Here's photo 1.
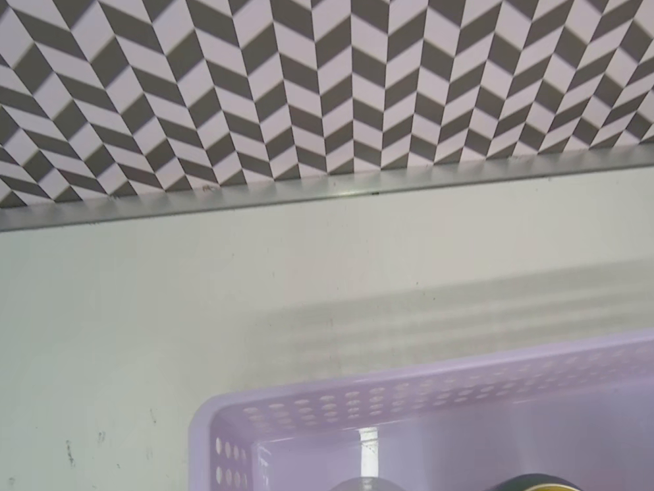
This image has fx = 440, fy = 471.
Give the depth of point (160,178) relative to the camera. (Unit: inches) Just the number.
15.9

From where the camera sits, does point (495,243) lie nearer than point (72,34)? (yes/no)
No

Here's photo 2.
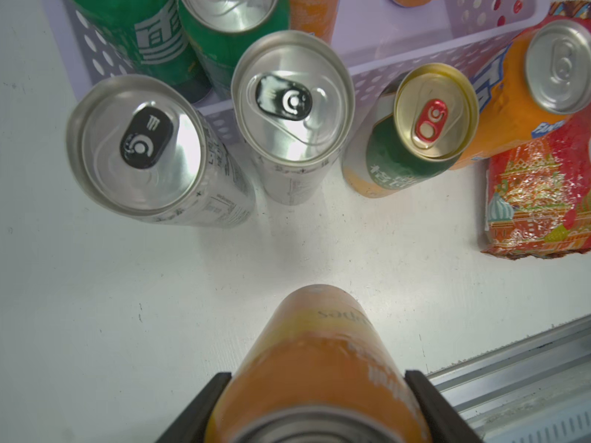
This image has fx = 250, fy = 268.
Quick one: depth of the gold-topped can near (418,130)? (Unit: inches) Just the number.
6.0

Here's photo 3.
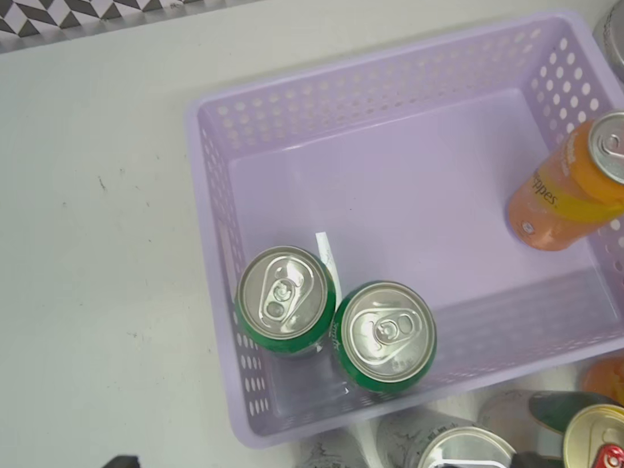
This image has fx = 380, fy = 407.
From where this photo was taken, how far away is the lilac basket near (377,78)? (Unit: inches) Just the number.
13.6

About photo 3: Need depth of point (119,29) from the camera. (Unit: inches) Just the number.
18.3

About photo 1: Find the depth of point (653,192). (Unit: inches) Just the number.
15.5

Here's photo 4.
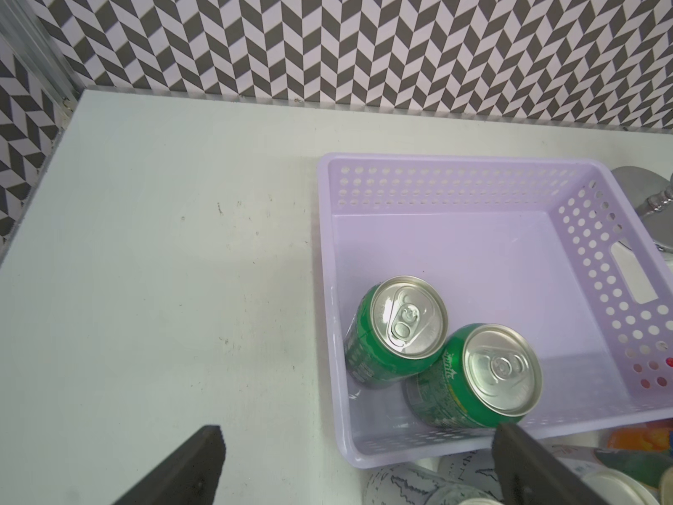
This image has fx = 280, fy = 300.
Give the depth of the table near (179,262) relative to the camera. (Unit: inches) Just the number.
12.2

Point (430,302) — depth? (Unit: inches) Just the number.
7.6

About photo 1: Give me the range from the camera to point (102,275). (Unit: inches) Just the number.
14.6

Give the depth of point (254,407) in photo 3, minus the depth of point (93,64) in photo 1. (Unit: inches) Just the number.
-2.3

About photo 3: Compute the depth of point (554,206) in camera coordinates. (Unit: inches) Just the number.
11.6

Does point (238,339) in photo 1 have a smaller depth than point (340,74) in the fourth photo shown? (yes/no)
Yes

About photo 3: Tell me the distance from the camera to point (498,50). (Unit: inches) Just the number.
14.0

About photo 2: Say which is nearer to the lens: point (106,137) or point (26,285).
point (106,137)

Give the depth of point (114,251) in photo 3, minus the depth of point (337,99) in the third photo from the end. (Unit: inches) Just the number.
9.6

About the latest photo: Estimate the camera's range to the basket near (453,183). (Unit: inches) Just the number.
13.3

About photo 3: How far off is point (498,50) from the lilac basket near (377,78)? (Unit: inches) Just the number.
4.4

